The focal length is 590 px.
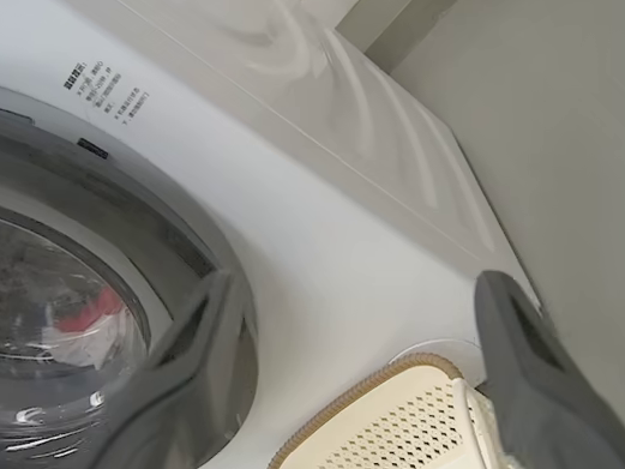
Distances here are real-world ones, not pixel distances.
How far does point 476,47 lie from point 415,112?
11.24 inches

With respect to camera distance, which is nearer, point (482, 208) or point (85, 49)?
point (85, 49)

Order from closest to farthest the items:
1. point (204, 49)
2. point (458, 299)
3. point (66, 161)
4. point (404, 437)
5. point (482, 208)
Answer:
point (66, 161), point (204, 49), point (458, 299), point (404, 437), point (482, 208)

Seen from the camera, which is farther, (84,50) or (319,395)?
(319,395)

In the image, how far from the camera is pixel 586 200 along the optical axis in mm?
675

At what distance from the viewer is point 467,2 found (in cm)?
116.0

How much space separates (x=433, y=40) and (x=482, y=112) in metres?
0.339

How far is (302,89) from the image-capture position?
0.558 metres

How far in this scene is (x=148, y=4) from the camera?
44.3 cm

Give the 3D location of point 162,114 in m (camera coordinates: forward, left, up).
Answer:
(0.409, 0.103, 0.082)

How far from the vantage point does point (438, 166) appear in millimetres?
722

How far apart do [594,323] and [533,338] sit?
56.3 centimetres

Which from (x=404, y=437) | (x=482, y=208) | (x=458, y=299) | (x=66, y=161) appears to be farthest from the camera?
(x=482, y=208)

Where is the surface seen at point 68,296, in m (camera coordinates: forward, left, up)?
(0.661, 0.269, -0.070)

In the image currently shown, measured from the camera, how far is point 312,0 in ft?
4.554

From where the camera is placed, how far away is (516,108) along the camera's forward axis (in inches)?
34.20

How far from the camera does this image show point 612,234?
24.45 inches

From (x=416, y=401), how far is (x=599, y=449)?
1.818 ft

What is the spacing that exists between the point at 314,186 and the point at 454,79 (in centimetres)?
69.7

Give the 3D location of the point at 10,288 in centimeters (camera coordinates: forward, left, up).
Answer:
(64.2, 32.4, -5.9)

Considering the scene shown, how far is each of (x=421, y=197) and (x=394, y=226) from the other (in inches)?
4.40

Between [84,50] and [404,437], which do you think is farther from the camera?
[404,437]

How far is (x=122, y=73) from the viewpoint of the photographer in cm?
39.0
